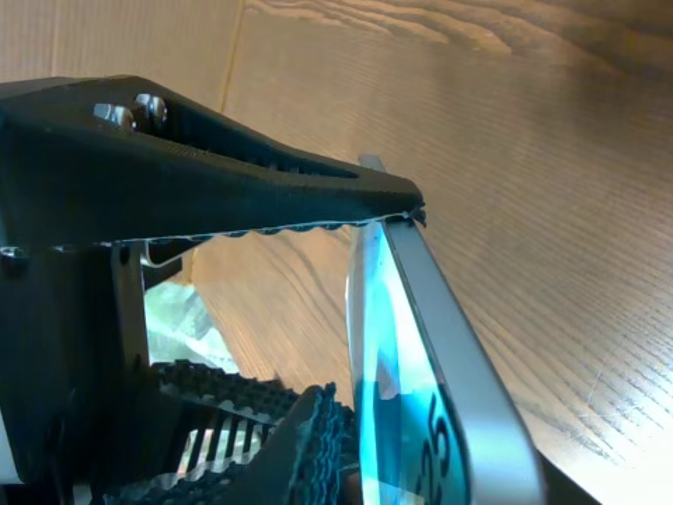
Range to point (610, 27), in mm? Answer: Roughly 226 mm.
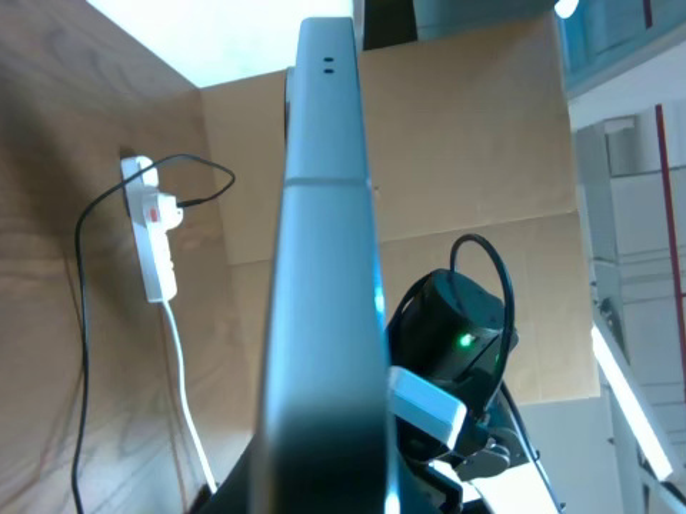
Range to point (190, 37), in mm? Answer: Roughly 775 mm.
